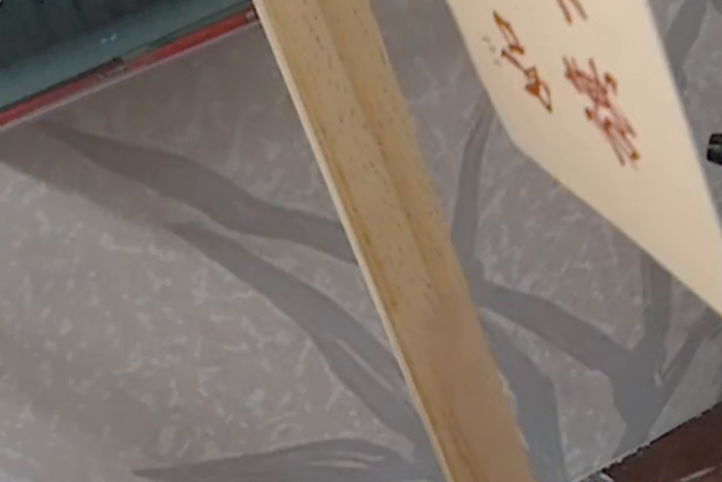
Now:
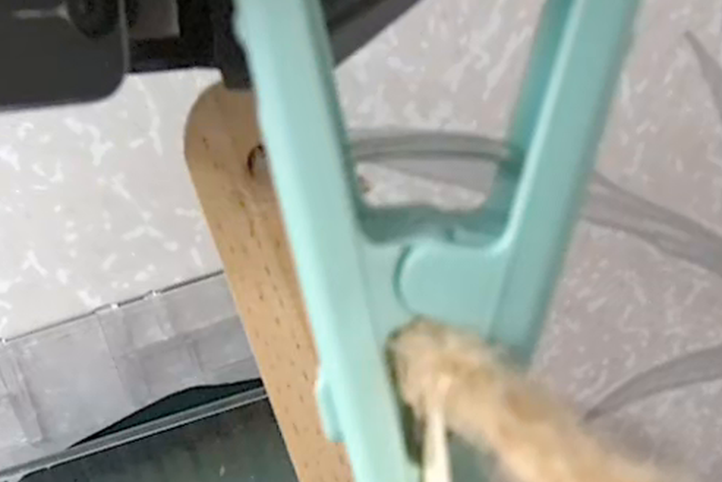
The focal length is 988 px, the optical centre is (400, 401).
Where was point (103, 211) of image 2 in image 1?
out of view
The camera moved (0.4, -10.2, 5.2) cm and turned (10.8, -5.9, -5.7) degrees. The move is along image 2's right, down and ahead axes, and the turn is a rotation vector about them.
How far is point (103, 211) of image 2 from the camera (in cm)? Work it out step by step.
Match in image 1: out of view, so can't triangulate
Estimated depth ≈ 44.7 cm
